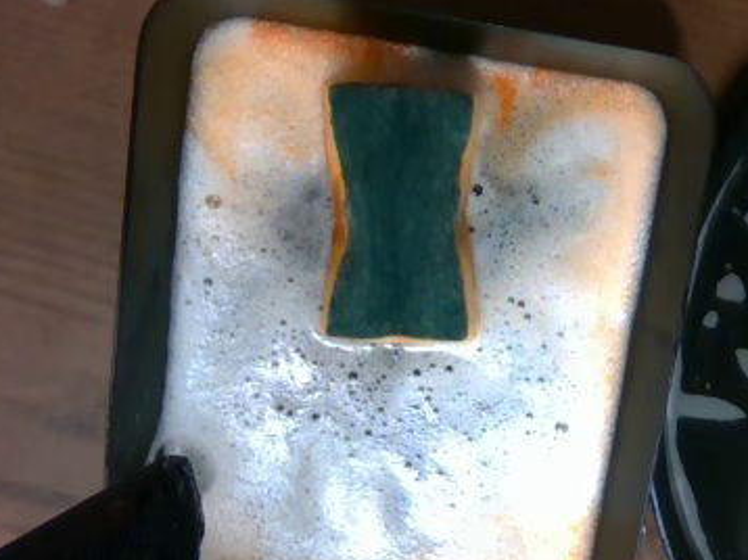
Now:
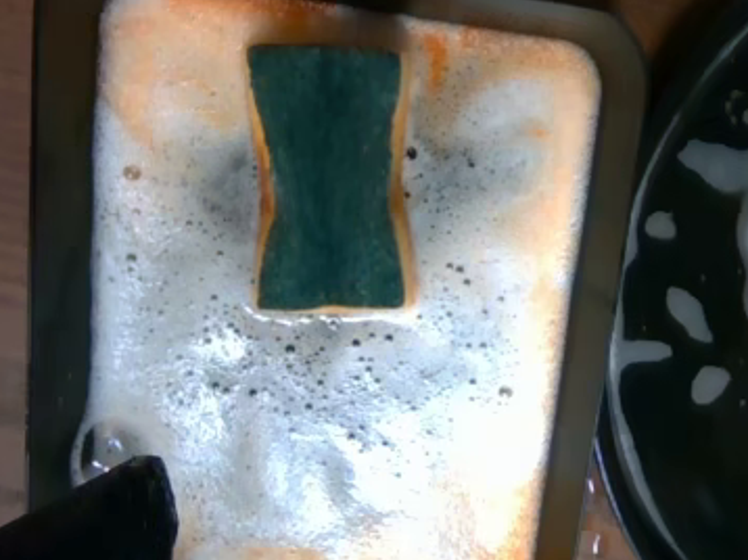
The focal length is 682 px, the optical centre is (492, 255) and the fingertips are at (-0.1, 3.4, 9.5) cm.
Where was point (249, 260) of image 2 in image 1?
[318, 287]
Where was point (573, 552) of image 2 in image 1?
out of view
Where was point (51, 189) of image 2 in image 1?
[141, 215]
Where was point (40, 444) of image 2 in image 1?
[117, 458]
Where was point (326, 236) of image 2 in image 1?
[394, 268]
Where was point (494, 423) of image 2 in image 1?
[549, 457]
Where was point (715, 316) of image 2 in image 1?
out of view
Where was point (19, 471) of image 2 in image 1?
[98, 483]
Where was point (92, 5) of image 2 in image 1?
[188, 44]
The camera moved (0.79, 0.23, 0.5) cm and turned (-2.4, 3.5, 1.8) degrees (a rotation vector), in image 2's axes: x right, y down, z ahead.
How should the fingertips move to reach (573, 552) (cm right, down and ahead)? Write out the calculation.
Match in image 1: out of view, so can't triangulate
Estimated depth ≈ 28.2 cm
Right of the camera = (x - centre x) × depth / focal length = (573 - 492) × 28.2 / 682 = 3.3 cm
Down from the camera = (y - centre y) × depth / focal length = (552 - 255) × 28.2 / 682 = 12.3 cm
From the fingertips = (right, down, depth) - fingertips = (3.3, 12.3, 28.2) - (-0.1, 3.4, 9.5) = (3.4, 8.9, 18.7) cm
Between the fingers? no
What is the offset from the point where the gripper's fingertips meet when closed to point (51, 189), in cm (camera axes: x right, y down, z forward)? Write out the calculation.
Match in image 1: (141, 215)
Lens distortion: small, but the shift is too small to rely on once the turn is undone
Estimated depth ≈ 21.3 cm
Right of the camera ≈ -14.0 cm
Down from the camera ≈ -2.1 cm
From the fingertips = (right, down, depth) - fingertips = (-14.0, -2.1, 21.3) - (-0.1, 3.4, 9.5) = (-13.9, -5.5, 11.8) cm
Between the fingers? no
